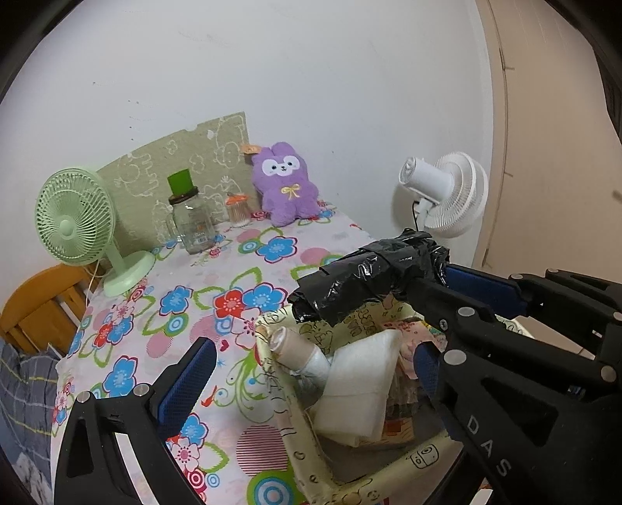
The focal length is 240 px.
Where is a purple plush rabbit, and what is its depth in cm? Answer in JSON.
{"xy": [279, 172], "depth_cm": 50.9}
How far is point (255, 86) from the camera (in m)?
0.455
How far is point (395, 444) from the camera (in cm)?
14.7
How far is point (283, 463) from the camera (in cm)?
16.8
